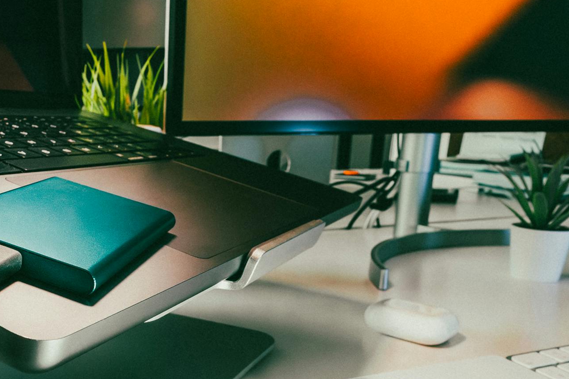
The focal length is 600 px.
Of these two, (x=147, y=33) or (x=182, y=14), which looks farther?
(x=147, y=33)

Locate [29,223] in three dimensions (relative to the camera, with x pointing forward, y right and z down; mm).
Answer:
(226, -101, 13)

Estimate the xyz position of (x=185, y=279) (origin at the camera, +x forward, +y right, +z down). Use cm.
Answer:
(25, -4, 4)

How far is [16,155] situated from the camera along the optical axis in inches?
14.2

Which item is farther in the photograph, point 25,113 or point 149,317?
point 25,113

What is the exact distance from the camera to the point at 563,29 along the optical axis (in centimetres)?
77

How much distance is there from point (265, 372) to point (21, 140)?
9.0 inches

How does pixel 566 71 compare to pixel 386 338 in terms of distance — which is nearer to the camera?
pixel 386 338

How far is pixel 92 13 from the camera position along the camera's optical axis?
961 millimetres

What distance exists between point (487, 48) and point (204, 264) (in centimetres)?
55

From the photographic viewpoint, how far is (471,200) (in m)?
1.29

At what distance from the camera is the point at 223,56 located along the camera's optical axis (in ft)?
1.87

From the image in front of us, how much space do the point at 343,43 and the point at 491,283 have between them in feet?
0.96

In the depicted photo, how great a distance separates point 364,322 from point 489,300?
17cm

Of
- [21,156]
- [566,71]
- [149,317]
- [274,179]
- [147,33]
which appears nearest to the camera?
[149,317]

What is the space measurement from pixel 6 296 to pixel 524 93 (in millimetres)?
683

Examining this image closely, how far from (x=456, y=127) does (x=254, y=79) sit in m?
0.25

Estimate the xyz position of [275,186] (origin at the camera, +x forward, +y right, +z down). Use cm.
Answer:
(46, -1, 0)

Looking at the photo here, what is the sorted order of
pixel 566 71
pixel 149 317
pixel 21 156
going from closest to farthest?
pixel 149 317 → pixel 21 156 → pixel 566 71

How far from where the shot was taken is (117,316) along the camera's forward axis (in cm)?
20

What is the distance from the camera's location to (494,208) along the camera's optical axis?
119 cm

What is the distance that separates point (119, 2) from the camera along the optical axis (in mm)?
967

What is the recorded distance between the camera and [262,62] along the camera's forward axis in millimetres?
596
